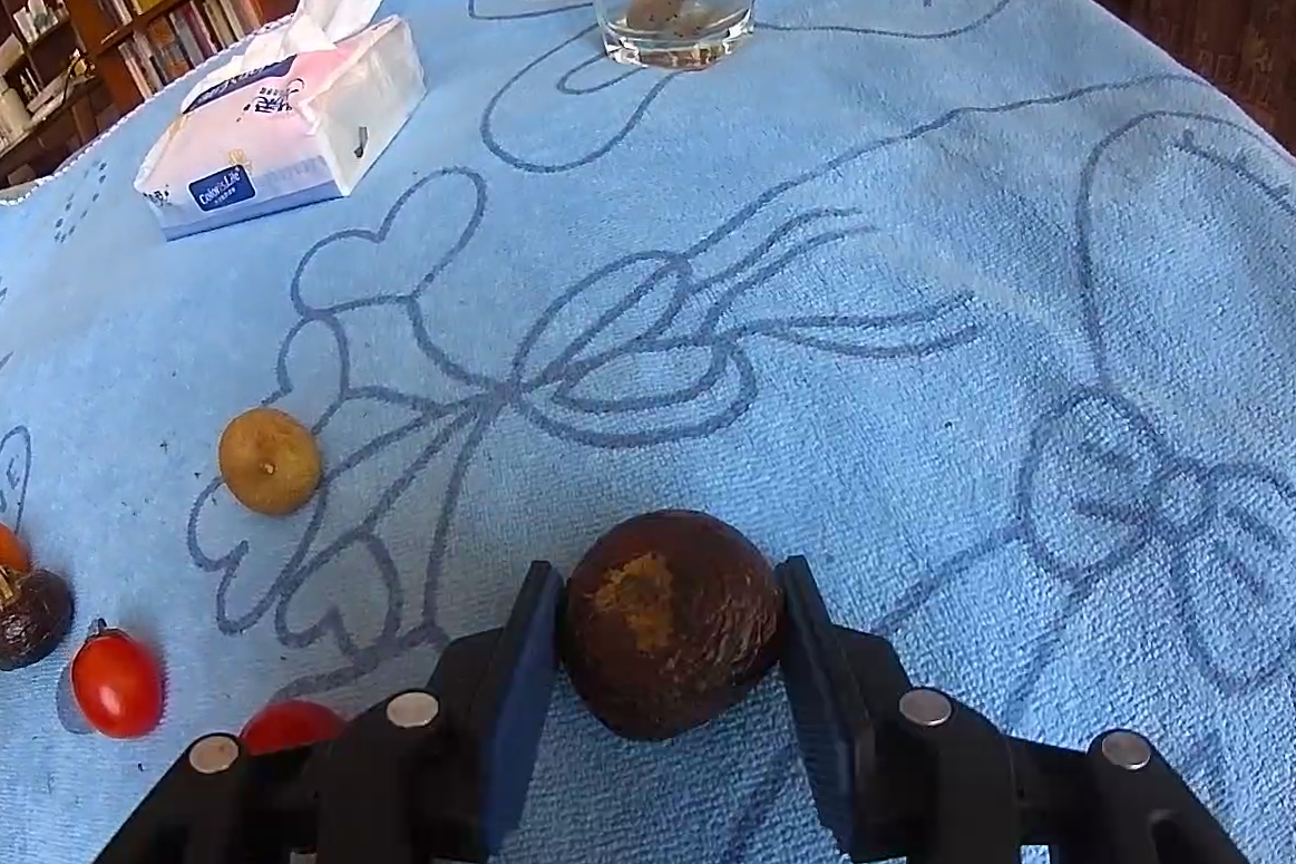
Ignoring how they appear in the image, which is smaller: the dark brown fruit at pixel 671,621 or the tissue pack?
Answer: The dark brown fruit.
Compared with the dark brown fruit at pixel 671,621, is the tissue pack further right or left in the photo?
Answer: Left.
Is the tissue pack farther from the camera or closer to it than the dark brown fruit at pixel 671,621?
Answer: Farther.
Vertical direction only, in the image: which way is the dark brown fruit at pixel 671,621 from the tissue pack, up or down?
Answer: Down.
